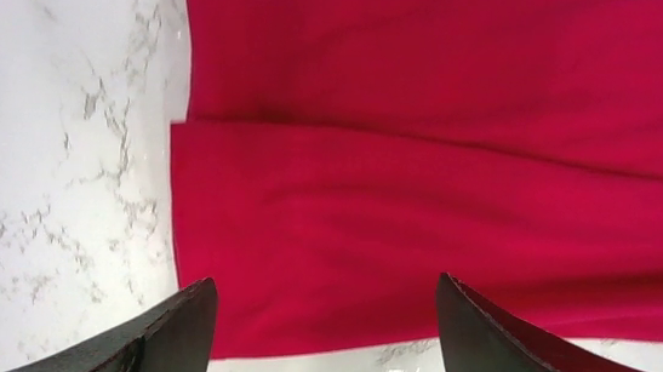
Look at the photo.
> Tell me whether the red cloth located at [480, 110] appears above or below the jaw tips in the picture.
Above.
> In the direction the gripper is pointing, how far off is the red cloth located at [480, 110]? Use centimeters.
10.3
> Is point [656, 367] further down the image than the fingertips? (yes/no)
Yes.
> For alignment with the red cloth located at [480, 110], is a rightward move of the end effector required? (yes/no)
Yes.
